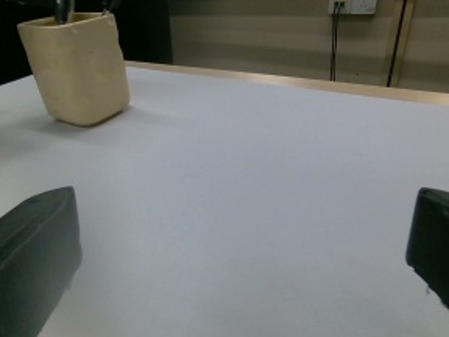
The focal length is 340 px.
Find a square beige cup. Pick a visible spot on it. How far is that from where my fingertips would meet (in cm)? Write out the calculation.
Where the fingertips would meet: pixel (238, 195), depth ≈ 11.2 cm
Square beige cup: pixel (72, 49), depth ≈ 33.5 cm
Ahead = object depth - fingertip depth = 33.5 - 11.2 = 22.3 cm
Right of the fingertips ≈ -14.7 cm
Down from the fingertips ≈ -13.2 cm
Distance = √(ahead² + right² + down²) = √(22.3² + (-14.7)² + (-13.2)²) = 29.8 cm
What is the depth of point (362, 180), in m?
0.255
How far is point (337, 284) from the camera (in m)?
0.179
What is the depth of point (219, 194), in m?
0.256
